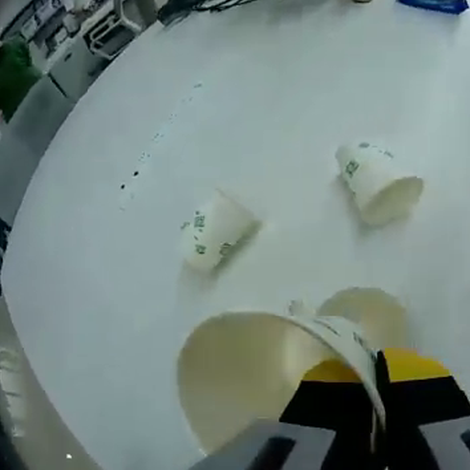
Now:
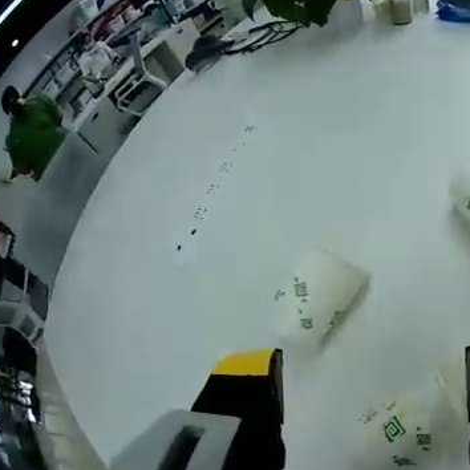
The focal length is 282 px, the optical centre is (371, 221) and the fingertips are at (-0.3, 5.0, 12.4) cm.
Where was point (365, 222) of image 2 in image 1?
[269, 176]
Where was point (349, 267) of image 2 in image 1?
[242, 210]
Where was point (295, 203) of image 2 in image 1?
[219, 155]
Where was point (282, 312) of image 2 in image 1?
[183, 239]
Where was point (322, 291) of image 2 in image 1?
[216, 225]
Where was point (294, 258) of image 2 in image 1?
[204, 199]
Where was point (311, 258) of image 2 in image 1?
[212, 198]
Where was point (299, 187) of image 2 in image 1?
[225, 141]
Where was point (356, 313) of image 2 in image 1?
[246, 249]
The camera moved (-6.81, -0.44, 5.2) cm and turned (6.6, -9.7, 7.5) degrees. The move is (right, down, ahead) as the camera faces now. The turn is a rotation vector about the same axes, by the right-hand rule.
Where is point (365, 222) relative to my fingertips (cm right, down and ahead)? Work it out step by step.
Match in image 1: (269, 176)
Lens distortion: too large to triangulate
Depth by eye: about 30.5 cm
Right of the camera = (x - centre x) * depth / focal length = (365 - 371) * 30.5 / 282 = -0.6 cm
Down from the camera = (y - centre y) * depth / focal length = (222 - 221) * 30.5 / 282 = 0.1 cm
Offset = (right, down, depth) - fingertips = (-0.6, 0.1, 30.5) - (-0.3, 5.0, 12.4) = (-0.3, -4.9, 18.1) cm
Between the fingers? no
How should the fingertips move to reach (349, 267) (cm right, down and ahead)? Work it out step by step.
Match in image 1: (242, 210)
Lens distortion: too large to triangulate
Depth by eye: about 22.8 cm
Right of the camera = (x - centre x) * depth / focal length = (349 - 371) * 22.8 / 282 = -1.8 cm
Down from the camera = (y - centre y) * depth / focal length = (267 - 221) * 22.8 / 282 = 3.7 cm
Offset = (right, down, depth) - fingertips = (-1.8, 3.7, 22.8) - (-0.3, 5.0, 12.4) = (-1.5, -1.3, 10.4) cm
Between the fingers? no
